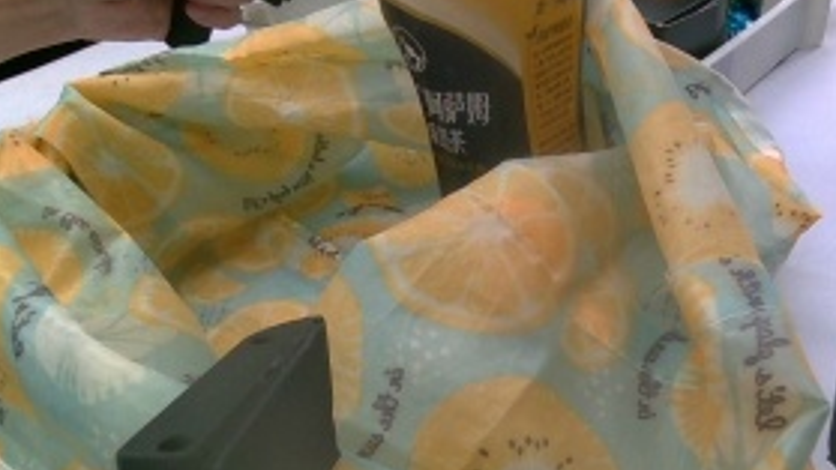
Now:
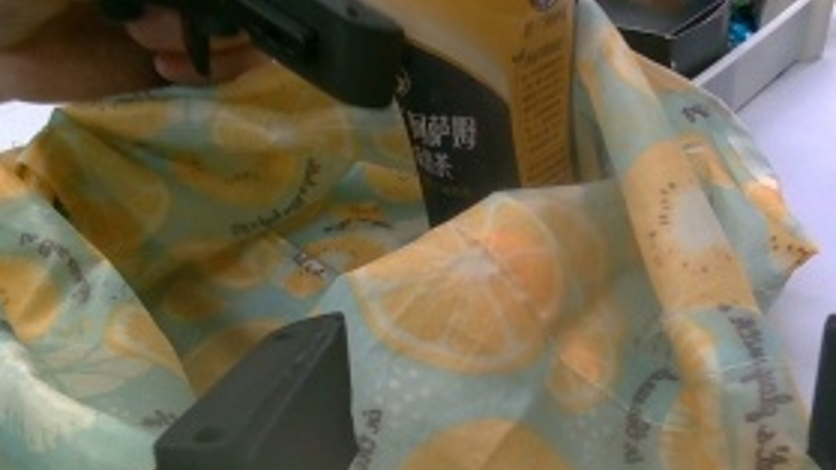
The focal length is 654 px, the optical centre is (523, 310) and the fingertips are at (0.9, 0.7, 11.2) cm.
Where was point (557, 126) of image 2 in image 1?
[568, 103]
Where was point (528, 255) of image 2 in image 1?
[540, 220]
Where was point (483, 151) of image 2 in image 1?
[497, 126]
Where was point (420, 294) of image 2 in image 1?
[438, 258]
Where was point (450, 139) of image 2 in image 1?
[465, 115]
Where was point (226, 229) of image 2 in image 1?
[237, 203]
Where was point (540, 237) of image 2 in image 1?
[551, 203]
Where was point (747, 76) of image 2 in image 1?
[748, 63]
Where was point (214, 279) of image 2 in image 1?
[230, 262]
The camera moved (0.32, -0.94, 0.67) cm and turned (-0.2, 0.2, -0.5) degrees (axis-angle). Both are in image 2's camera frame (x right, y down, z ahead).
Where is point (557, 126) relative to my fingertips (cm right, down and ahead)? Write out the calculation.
In image 1: (568, 103)
Lens distortion: small
Without the rotation = (568, 103) rotated by (0.2, -0.2, 0.5) degrees = (568, 101)
Shift in y = 101 - 126 = -25 px
Pixels from centre = 101 - 310 = -209 px
Depth = (focal length * move down - pixels from centre * move ahead) / shift = (654 * (-0.94) - (-209) * 0.67) / (-25) = (-614.76 - (-140.03)) / (-25) = -474.73 / (-25) = 19.0 cm
Right of the camera = (x - centre x) * depth / focal length = (557 - 523) * 19.0 / 654 = 1.0 cm
Down from the camera = (y - centre y) * depth / focal length = (126 - 310) * 19.0 / 654 = -5.3 cm
From the fingertips = (right, down, depth) - fingertips = (1.0, -5.3, 19.0) - (0.9, 0.7, 11.2) = (0.1, -6.0, 7.8) cm
If I closed now, would that point be between the fingertips? no
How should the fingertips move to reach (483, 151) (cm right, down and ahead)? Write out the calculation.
In image 1: (497, 126)
Lens distortion: small
Without the rotation = (497, 126) rotated by (0.2, -0.2, 0.5) degrees = (496, 123)
Shift in y = 123 - 151 = -28 px
Pixels from centre = 123 - 310 = -187 px
Depth = (focal length * move down - pixels from centre * move ahead) / shift = (654 * (-0.94) - (-187) * 0.67) / (-28) = (-614.76 - (-125.29)) / (-28) = -489.47 / (-28) = 17.5 cm
Right of the camera = (x - centre x) * depth / focal length = (483 - 523) * 17.5 / 654 = -1.1 cm
Down from the camera = (y - centre y) * depth / focal length = (151 - 310) * 17.5 / 654 = -4.3 cm
From the fingertips = (right, down, depth) - fingertips = (-1.1, -4.3, 17.5) - (0.9, 0.7, 11.2) = (-2.0, -5.0, 6.3) cm
If I closed now, would that point be between the fingertips? no
